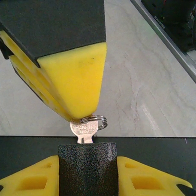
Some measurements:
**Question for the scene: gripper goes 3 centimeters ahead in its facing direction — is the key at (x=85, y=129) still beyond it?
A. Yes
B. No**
B. No

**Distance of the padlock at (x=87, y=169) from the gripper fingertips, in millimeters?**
8 millimeters

